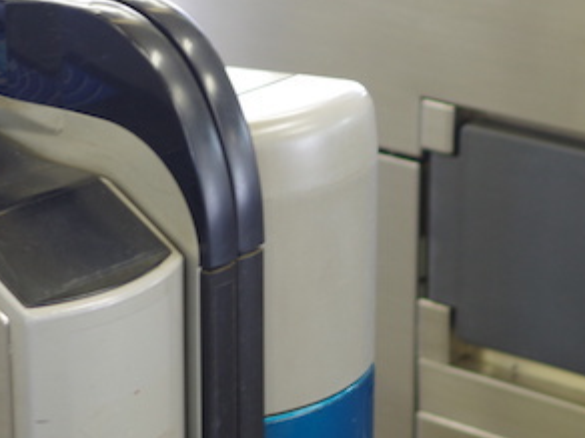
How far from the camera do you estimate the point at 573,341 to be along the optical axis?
6.54 feet

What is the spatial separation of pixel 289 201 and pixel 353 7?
681 millimetres

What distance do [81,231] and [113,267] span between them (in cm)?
4

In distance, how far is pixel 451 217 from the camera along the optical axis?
2029mm

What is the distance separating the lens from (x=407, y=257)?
81.7 inches

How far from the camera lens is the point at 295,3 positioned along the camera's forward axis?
2034 millimetres

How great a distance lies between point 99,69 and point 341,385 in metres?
0.32

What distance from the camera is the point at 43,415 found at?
1.16 meters

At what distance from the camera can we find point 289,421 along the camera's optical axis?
1380 mm

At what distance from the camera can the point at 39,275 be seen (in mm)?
1175

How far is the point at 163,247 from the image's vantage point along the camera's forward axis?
1.25 metres

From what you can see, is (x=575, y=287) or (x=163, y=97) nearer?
(x=163, y=97)

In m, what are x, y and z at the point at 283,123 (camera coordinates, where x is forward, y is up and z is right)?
(1.34, 0.07, -0.01)

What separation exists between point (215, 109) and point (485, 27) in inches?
28.8

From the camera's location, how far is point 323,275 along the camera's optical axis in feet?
4.56

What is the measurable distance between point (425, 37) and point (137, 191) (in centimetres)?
76

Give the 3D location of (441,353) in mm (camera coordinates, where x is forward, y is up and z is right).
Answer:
(2098, -150, 167)

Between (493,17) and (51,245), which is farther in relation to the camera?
(493,17)

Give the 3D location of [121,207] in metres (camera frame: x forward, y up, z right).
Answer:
(1.27, 0.01, -0.12)

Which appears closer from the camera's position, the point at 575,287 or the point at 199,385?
the point at 199,385

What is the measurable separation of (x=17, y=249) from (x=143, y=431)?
0.49 feet
